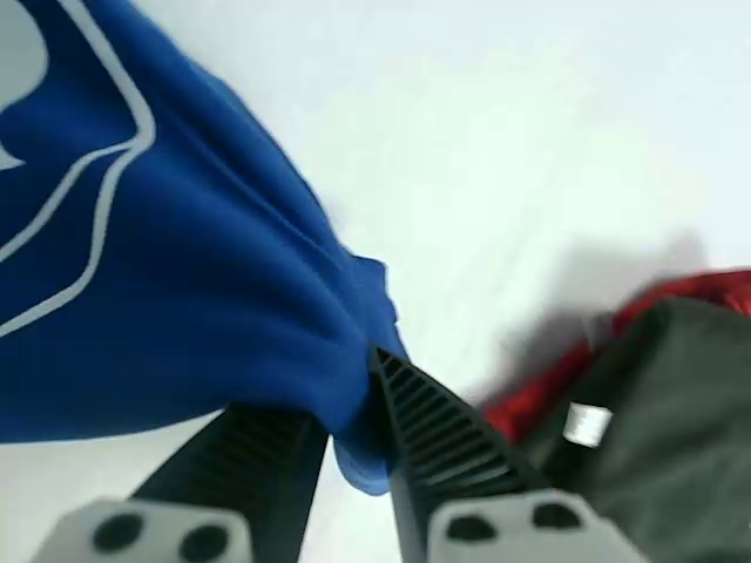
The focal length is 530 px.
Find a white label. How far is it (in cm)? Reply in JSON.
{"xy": [582, 422], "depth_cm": 19.6}
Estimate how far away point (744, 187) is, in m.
0.263
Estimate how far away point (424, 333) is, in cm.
22.2
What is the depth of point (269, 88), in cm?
20.0
